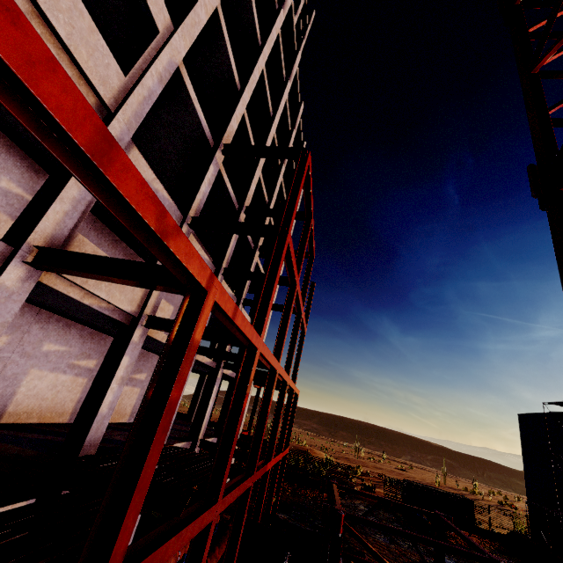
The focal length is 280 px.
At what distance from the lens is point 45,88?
1.86 metres

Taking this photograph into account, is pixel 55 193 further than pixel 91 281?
No

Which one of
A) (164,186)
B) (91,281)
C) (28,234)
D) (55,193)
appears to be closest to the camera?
(28,234)

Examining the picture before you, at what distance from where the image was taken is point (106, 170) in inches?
94.5

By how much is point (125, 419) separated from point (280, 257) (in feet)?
42.1

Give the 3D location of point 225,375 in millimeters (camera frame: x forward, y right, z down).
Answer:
(18938, -3758, 6303)

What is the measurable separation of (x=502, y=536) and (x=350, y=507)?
14465 mm

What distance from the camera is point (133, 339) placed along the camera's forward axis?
28.4 feet

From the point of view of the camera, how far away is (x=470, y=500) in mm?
27828

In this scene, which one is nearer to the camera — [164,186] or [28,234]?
[28,234]

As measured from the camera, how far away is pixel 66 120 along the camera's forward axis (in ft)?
6.62

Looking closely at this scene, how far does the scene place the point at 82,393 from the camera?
39.7ft

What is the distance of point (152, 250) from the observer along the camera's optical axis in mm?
3645

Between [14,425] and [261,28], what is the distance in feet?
78.2

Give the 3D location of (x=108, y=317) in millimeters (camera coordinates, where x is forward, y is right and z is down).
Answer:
(8250, -5066, 1044)

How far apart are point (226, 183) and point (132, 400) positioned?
1264 cm

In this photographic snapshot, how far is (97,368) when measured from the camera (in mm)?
12680

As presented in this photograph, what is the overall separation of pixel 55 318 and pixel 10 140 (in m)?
5.95

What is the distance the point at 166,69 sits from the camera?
27.3 ft

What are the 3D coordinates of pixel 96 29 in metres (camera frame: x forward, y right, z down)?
(6.26, -4.12, -5.61)

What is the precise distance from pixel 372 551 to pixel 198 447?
12.2 metres

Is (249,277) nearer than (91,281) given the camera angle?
No

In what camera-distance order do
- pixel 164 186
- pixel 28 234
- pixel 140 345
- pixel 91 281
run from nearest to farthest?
pixel 28 234, pixel 91 281, pixel 140 345, pixel 164 186
